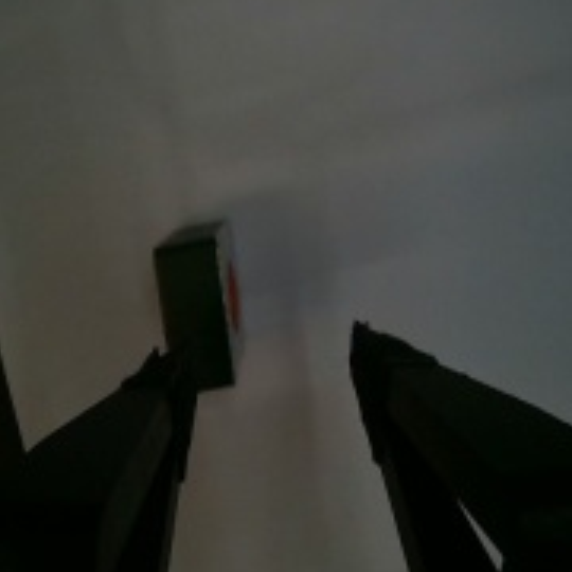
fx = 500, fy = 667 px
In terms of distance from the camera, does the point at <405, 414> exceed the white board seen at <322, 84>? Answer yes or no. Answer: no
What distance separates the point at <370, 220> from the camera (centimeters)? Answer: 19 centimeters
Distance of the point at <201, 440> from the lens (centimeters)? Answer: 20 centimeters
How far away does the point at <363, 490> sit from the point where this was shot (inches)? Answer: 8 inches
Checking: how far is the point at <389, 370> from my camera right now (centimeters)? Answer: 12 centimeters
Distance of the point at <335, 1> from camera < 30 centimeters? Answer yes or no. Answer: yes
